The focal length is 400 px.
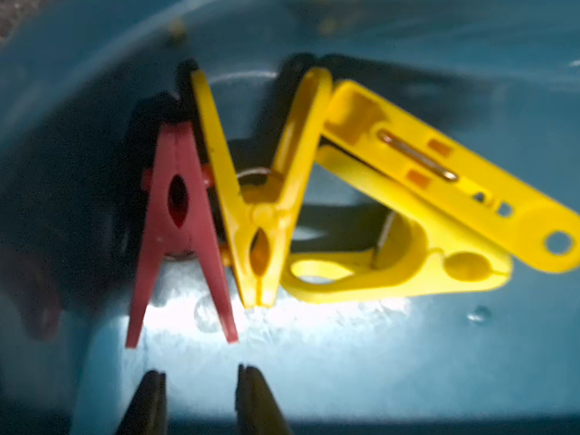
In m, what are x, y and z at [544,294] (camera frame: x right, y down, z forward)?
(0.071, 0.019, 0.140)

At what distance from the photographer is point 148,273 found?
9.2 cm

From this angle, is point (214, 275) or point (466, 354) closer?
point (214, 275)

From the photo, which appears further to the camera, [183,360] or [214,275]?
[183,360]

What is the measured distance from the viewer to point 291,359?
12.7cm

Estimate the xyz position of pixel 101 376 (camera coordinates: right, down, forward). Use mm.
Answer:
(-53, 42, 110)

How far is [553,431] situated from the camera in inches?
6.37

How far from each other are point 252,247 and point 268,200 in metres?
0.01

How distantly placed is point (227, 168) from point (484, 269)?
2.64 inches

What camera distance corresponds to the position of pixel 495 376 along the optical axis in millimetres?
148

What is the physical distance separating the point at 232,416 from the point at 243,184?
2.83 inches

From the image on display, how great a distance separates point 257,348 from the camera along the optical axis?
4.84 inches

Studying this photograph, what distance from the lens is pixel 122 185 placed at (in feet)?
0.29

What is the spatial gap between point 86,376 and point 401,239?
9.0cm

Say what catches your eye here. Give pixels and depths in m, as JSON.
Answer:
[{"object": "storage box", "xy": [437, 399], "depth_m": 0.146}]

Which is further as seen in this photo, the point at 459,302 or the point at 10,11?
the point at 459,302

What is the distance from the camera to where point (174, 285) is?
108 mm

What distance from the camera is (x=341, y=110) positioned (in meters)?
0.09
